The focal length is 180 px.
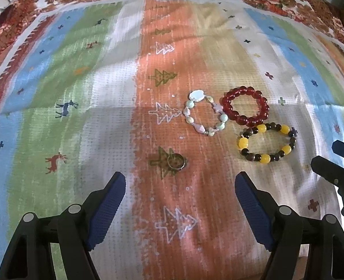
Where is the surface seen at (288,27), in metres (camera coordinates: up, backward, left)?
(0.377, -0.411, -0.394)

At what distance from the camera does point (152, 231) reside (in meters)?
0.161

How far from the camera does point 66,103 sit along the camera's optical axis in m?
0.221

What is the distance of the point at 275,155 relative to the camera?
0.205m

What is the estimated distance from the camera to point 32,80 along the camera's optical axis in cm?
24.1

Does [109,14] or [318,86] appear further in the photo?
[109,14]

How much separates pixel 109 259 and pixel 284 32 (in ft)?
2.141

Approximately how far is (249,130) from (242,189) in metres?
0.136

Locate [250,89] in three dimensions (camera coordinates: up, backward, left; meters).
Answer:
(0.076, -0.245, -0.121)

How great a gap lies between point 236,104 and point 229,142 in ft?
0.205

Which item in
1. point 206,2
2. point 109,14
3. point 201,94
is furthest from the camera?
point 206,2

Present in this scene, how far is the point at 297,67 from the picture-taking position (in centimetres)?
29.6

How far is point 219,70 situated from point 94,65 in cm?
21.3

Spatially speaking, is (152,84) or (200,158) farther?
(152,84)

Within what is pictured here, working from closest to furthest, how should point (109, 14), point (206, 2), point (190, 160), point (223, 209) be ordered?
point (223, 209) < point (190, 160) < point (109, 14) < point (206, 2)

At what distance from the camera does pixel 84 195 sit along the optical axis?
170mm

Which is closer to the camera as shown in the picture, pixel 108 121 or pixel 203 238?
pixel 203 238

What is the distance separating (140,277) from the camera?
136 mm

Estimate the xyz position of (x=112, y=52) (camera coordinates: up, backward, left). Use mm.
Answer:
(156, -278, 110)

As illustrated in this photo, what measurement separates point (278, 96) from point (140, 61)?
0.778 feet

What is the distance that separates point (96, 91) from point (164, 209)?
0.184 metres

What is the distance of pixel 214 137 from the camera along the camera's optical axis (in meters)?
0.216

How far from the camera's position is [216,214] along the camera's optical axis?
0.174m
